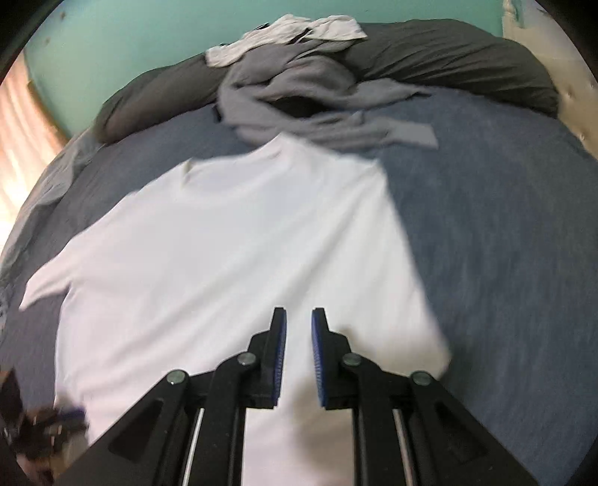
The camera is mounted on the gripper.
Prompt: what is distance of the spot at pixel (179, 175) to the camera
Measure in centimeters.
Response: 34 centimeters

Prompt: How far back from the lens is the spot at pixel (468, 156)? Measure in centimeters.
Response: 25 centimeters

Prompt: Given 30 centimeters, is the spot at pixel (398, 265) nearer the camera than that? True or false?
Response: true

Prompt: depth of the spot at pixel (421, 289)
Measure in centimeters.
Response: 17 centimeters

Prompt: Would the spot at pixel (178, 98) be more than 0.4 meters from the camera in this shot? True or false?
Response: true

